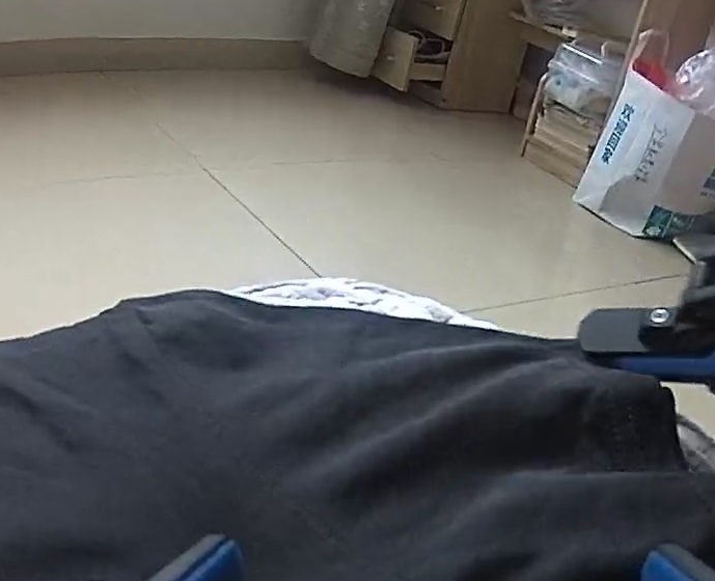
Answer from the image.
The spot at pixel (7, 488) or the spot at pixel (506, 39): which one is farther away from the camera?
The spot at pixel (506, 39).
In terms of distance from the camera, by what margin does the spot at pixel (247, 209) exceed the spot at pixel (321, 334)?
Approximately 105.4 centimetres.
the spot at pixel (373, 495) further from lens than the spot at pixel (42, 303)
No.
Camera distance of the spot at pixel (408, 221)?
Approximately 137.1 centimetres.
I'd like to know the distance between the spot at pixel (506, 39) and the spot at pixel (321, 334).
Approximately 202.2 centimetres.
